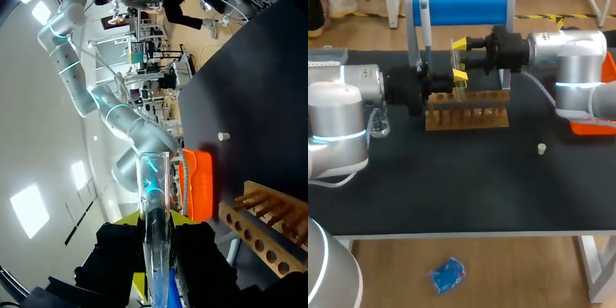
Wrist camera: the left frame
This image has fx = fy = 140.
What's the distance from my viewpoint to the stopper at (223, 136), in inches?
~12.0 inches
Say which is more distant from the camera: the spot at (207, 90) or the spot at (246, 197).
the spot at (207, 90)
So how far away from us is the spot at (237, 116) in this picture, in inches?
~10.3 inches
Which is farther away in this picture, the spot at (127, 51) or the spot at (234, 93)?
the spot at (127, 51)
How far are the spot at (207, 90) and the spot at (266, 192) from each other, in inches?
~12.9 inches
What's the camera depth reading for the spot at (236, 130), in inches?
~10.8 inches
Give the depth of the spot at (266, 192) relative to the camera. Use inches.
~7.2 inches
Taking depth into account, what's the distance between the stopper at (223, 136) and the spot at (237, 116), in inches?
~2.5 inches
